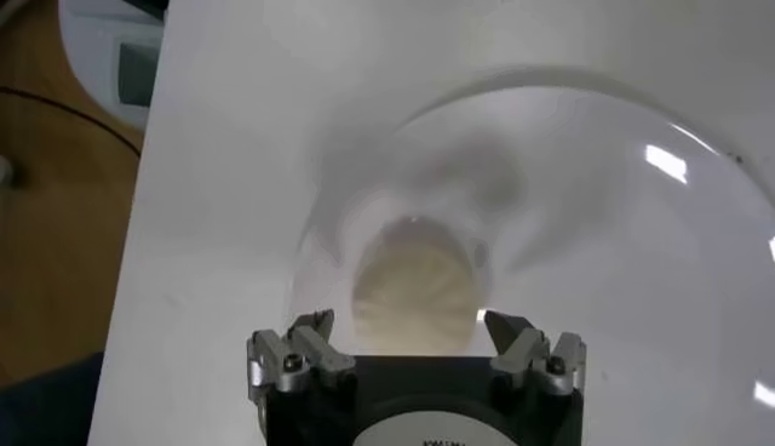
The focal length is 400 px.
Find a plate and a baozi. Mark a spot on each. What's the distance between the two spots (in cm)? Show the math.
Plate: at (678, 244), depth ≈ 25.0 cm
Baozi: at (413, 290), depth ≈ 26.3 cm
Offset across the image ≈ 17.1 cm
Depth offset = 26.3 - 25.0 = 1.3 cm
Straight-line distance = sqrt(offset across the image^2 + depth offset^2) = sqrt(17.1^2 + 1.3^2) = 17.1 cm
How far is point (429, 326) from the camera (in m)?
0.27
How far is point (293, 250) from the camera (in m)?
0.28
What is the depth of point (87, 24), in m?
0.84
